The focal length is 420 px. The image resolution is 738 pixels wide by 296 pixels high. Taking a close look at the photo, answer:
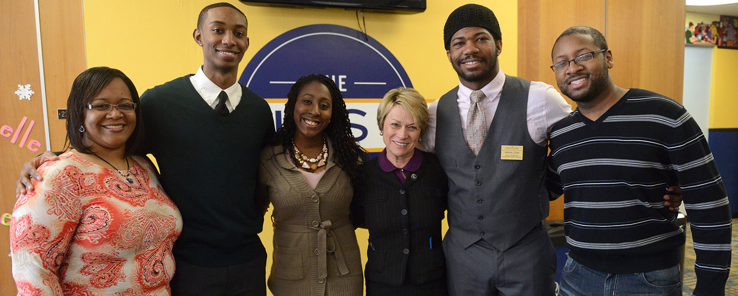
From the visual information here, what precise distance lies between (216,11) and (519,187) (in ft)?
4.97

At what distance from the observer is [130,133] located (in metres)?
1.55

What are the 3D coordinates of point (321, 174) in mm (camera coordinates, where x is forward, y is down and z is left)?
(1953, 124, 224)

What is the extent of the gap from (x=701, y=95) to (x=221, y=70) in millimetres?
7413

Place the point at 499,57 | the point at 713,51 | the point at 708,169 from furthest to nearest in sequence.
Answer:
the point at 713,51 > the point at 499,57 > the point at 708,169

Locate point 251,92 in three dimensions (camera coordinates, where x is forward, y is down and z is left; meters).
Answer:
(2.02, -0.27, 0.57)

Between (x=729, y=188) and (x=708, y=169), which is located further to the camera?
(x=729, y=188)

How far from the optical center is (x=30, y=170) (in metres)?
1.35

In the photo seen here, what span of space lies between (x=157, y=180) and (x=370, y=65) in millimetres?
2043

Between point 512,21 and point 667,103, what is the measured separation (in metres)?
2.40

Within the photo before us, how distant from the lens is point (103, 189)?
142cm

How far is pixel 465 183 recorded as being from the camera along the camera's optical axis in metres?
1.82

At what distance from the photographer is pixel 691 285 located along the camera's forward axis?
3.99 meters

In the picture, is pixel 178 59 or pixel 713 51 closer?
pixel 178 59

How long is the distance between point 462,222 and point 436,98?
188 centimetres

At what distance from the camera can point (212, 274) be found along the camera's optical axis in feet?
5.62

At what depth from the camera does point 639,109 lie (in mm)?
1498

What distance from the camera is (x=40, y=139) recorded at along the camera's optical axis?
2.81m

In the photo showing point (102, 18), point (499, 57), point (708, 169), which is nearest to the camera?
point (708, 169)

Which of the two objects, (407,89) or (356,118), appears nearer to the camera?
(407,89)

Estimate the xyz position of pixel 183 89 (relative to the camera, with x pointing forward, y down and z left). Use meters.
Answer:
(1.79, -0.25, 0.80)

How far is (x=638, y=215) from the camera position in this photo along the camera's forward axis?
1492 mm

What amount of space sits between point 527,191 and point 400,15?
2.10 meters
